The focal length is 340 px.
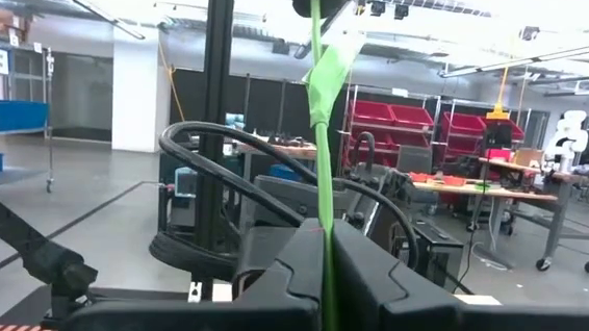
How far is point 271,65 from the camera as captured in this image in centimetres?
493.4

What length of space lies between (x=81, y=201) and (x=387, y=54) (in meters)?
4.464

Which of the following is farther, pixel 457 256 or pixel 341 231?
pixel 457 256

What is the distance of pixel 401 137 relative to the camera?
15.096 ft

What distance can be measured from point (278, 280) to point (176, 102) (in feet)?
15.979

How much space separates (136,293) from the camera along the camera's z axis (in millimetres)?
2149

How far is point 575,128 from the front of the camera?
308.7 cm

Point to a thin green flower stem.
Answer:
(321, 141)

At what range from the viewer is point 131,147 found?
217.14 inches

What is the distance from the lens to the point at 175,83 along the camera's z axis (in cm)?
454.5

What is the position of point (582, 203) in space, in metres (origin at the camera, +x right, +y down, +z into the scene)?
(3.388, 0.447, 3.929)

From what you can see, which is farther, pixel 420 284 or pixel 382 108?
pixel 382 108

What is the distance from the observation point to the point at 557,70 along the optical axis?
5.125 metres

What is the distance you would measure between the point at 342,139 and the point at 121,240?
3024 mm

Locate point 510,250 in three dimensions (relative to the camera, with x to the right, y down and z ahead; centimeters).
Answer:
(238.4, 93.6, 367.4)

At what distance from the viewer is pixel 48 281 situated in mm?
571

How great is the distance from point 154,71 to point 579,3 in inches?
229.64

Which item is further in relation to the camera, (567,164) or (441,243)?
(567,164)
